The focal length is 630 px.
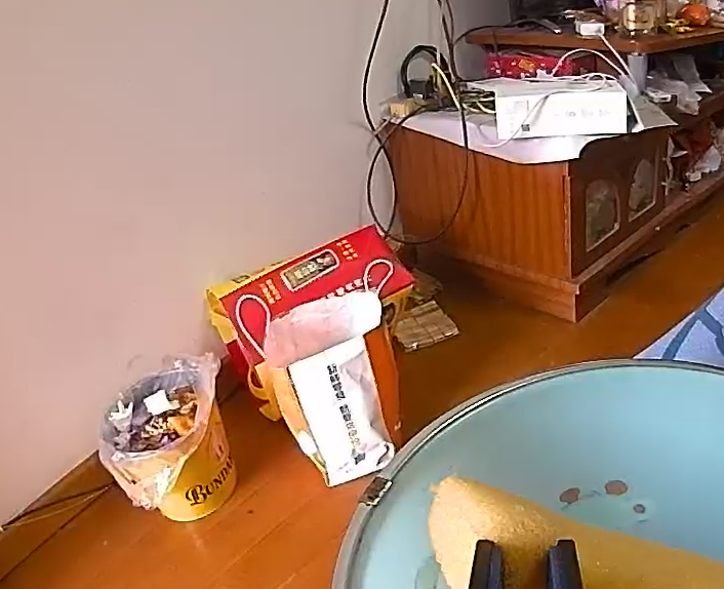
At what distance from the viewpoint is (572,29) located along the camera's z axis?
1358 millimetres

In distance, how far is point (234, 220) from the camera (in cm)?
126.3

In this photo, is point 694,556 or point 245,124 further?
point 245,124

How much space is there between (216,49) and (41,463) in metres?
0.827

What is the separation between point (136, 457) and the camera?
95.8cm

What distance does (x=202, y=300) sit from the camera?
4.137ft

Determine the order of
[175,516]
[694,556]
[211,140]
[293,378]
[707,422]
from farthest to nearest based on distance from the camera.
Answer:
1. [211,140]
2. [175,516]
3. [293,378]
4. [707,422]
5. [694,556]

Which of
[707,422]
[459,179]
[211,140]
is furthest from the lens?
[459,179]

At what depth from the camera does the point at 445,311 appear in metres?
1.409

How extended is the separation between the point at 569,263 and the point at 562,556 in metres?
1.189

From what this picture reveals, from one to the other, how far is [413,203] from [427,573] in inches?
49.89

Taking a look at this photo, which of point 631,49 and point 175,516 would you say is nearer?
point 175,516

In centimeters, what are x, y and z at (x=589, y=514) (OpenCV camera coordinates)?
(11.1, 10.9, 28.7)

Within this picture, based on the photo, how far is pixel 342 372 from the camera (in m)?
0.959

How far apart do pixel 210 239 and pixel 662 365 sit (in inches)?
43.07

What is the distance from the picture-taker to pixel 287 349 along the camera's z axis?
0.990 meters

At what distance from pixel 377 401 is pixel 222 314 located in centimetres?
34.4

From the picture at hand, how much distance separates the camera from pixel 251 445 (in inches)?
45.56

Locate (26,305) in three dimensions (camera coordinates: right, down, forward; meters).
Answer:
(-0.607, -0.008, 1.022)

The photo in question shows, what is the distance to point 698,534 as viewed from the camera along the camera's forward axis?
0.869 ft

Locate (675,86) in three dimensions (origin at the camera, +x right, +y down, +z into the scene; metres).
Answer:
(0.697, -0.520, 1.312)

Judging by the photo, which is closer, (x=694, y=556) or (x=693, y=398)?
(x=694, y=556)

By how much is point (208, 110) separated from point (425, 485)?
1.074 metres
